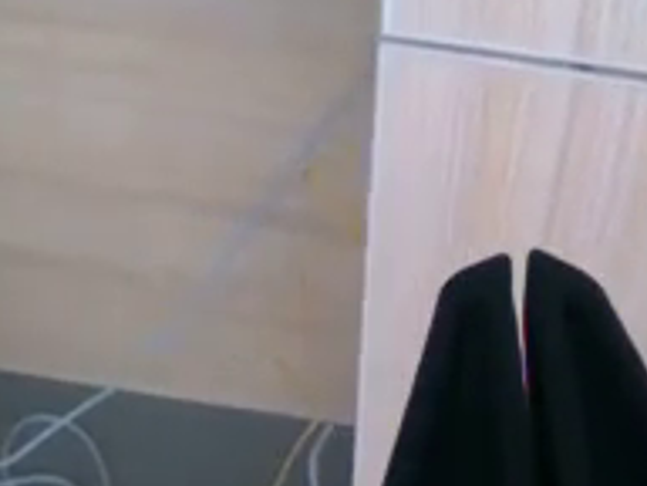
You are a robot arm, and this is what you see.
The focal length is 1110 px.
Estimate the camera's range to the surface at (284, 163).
1.18 meters
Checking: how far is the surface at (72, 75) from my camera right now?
1.17 meters
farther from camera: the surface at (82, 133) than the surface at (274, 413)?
No
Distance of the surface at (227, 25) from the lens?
1.10 meters
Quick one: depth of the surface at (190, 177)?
1.21 meters
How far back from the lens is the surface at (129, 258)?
1.30 meters
